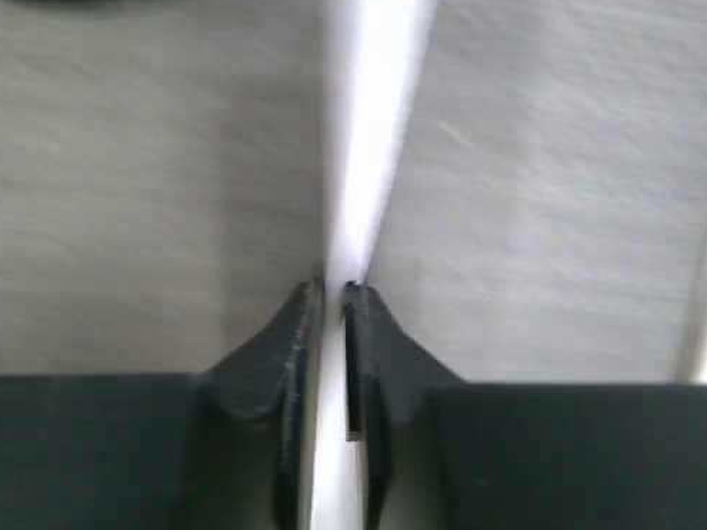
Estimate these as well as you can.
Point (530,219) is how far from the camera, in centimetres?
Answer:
Looks like 14.8 centimetres.
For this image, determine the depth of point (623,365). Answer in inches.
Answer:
6.5 inches.
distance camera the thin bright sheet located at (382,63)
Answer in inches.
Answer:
Somewhere near 5.2 inches.
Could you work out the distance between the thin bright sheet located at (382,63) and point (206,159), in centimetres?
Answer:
It comes to 4.9 centimetres.
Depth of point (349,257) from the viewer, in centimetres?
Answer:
The depth is 14.9 centimetres.
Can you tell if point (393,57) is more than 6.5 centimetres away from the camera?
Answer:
Yes
